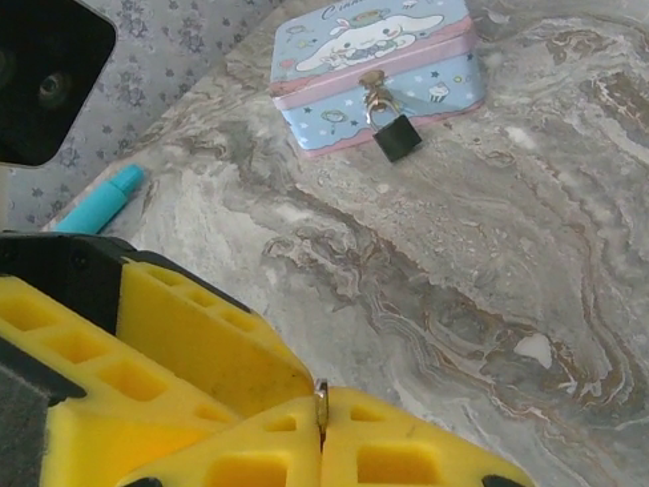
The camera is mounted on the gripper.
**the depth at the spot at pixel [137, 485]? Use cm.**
approximately 6.4 cm

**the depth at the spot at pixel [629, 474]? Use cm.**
approximately 25.2 cm

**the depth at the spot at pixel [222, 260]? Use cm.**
approximately 44.7 cm

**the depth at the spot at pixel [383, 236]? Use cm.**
approximately 39.7 cm

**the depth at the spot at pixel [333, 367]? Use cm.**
approximately 34.5 cm

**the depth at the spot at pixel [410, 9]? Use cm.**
approximately 43.8 cm

